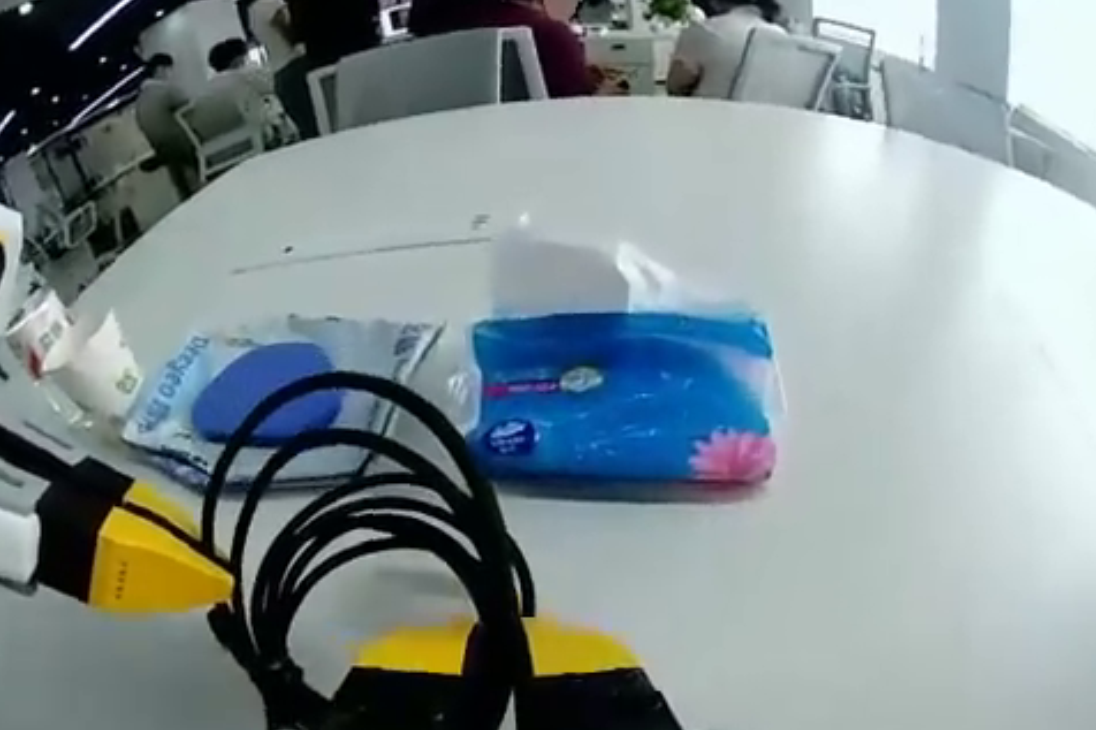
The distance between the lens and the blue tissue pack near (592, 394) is 207 mm.
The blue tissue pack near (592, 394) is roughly 71 mm across.
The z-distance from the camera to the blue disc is 287 mm.
